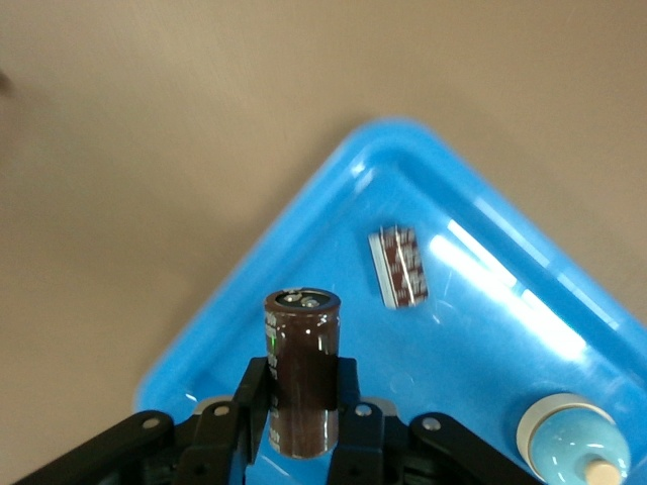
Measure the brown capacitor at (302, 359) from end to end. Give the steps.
Physical span: about 6.5 cm
Edges: (302, 289), (302, 458)
Apparent span = 458 - 289 = 169 px
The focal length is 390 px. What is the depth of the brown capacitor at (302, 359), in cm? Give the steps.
Distance from the camera = focal length * physical span / apparent span = 390 * 6.5 / 169 = 15.0 cm
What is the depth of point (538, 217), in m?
0.26
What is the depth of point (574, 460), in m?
0.24
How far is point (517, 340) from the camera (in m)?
0.27
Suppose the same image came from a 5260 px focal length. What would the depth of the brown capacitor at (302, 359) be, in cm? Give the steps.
Distance from the camera = focal length * physical span / apparent span = 5260 * 6.5 / 169 = 202.3 cm
